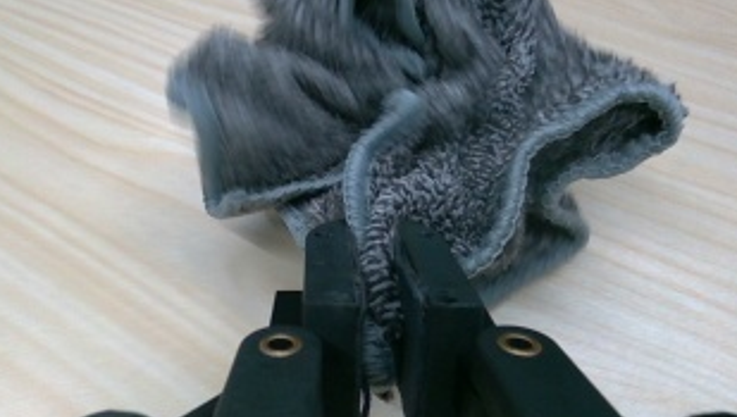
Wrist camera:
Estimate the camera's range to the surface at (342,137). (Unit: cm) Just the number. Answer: 13.2
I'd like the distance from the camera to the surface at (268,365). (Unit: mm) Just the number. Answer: 66
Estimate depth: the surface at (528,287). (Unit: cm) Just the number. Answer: 14.5
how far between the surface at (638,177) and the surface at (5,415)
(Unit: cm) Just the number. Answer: 19.9
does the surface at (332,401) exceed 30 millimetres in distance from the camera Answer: yes
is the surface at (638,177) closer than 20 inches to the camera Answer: yes
